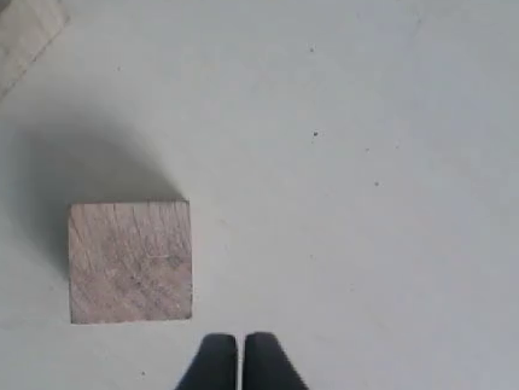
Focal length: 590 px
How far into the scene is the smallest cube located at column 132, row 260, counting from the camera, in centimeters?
Around 18.5 centimeters.
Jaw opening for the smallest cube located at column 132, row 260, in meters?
Close to 0.037 meters.
